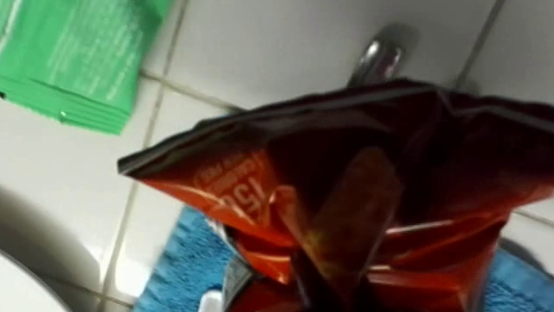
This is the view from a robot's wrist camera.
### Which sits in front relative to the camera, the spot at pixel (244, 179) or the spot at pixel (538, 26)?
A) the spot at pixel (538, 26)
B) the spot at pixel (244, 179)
B)

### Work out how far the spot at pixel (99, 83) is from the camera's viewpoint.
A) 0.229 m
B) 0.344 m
A)

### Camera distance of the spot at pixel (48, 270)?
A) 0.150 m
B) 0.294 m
B)

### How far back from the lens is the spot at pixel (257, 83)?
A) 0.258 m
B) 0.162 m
A)

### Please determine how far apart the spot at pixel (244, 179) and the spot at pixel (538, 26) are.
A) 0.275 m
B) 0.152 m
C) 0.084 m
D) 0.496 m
B)

